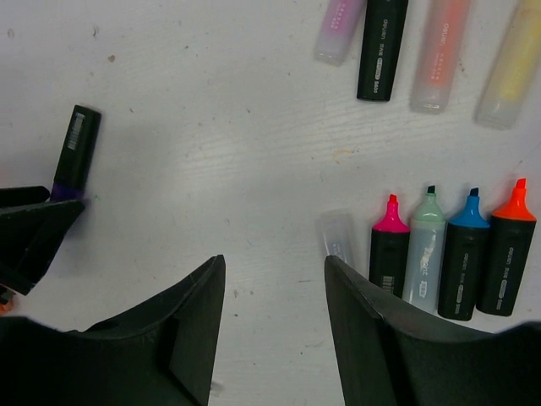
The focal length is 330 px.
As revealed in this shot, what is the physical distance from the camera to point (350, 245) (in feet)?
0.876

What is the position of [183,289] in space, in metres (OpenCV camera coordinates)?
(-0.029, 0.025, 0.101)

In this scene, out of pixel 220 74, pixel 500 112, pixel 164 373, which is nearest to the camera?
pixel 164 373

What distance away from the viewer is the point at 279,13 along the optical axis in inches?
9.91

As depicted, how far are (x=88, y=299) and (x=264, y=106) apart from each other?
0.257 meters

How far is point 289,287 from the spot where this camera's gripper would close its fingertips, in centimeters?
14.3

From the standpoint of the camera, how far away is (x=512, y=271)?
0.233 metres

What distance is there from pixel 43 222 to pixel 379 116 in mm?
276

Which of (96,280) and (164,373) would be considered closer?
(164,373)

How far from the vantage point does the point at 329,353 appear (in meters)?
0.285

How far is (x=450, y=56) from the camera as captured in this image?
0.221 m

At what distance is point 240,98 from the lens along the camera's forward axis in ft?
0.879

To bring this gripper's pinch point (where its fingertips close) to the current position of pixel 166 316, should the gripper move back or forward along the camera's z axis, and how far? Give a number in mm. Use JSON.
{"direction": "back", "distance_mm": 69}

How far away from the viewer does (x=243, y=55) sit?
0.262 m

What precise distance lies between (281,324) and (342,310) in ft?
0.630

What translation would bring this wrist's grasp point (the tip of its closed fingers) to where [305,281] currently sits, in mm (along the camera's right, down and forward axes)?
(25, 43, 130)

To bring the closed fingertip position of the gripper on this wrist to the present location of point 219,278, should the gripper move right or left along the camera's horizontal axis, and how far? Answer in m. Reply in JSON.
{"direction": "left", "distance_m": 0.022}

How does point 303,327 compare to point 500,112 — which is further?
point 303,327

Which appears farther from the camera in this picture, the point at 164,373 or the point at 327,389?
the point at 327,389

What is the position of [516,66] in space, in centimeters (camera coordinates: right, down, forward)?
(15.7, -9.3, 21.5)

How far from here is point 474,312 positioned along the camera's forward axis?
25.5 cm

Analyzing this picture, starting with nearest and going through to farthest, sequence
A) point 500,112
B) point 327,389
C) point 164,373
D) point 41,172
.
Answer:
point 164,373 → point 500,112 → point 327,389 → point 41,172

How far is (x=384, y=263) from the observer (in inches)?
9.84

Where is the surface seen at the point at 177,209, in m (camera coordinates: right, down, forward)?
(-0.089, 0.001, 0.295)

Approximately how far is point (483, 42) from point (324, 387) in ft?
0.974

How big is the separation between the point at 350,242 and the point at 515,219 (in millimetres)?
114

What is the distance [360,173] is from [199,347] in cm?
19.4
